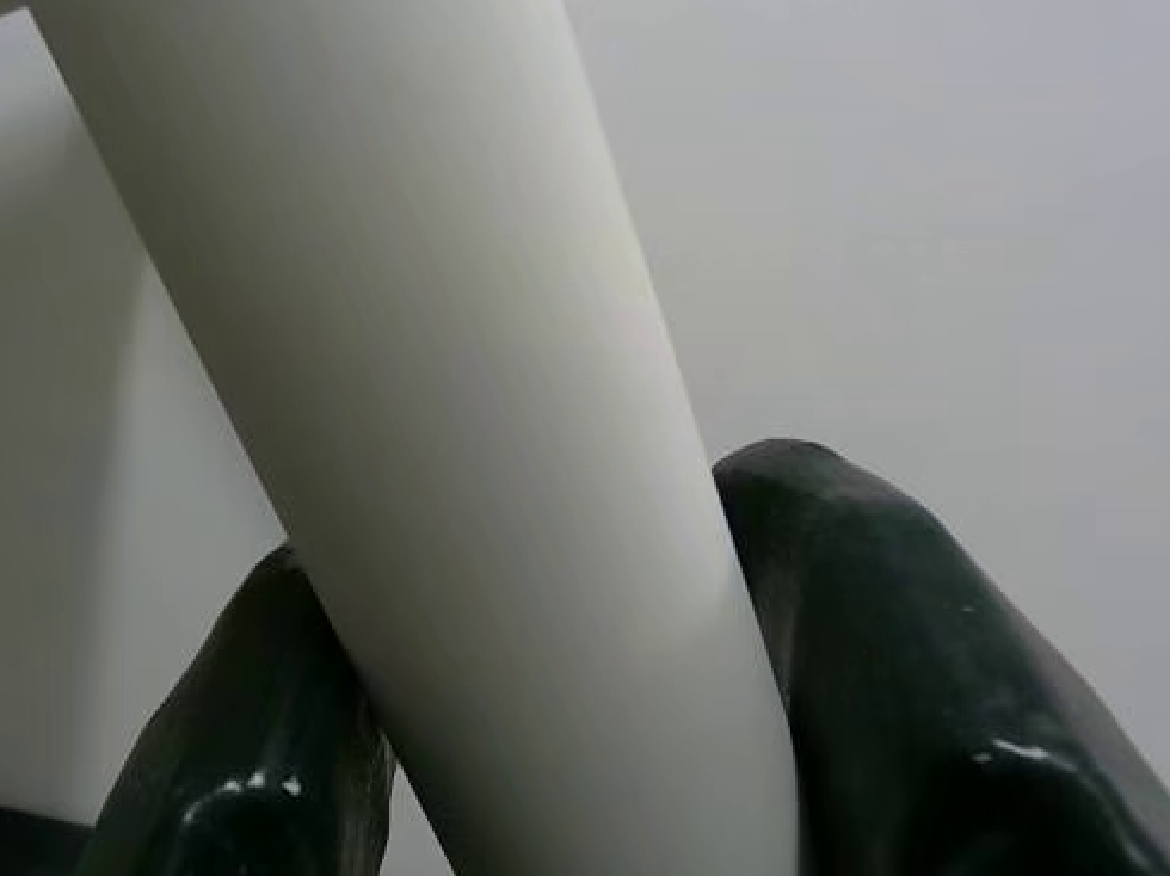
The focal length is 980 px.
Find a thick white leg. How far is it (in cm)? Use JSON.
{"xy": [328, 82], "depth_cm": 5.6}
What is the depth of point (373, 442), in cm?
6.0
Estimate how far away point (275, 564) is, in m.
0.07
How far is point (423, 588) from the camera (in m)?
0.06
